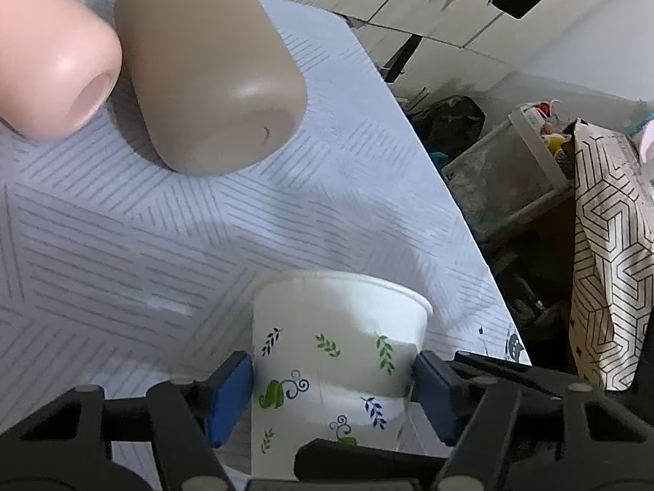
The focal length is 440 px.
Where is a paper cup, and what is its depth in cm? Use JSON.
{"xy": [333, 366], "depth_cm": 13.1}
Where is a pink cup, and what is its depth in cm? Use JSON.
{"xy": [20, 38], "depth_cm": 12.2}
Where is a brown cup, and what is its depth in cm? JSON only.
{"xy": [207, 55], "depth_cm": 15.7}
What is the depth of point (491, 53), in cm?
106.1
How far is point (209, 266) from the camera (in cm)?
19.7
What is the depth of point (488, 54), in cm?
106.1
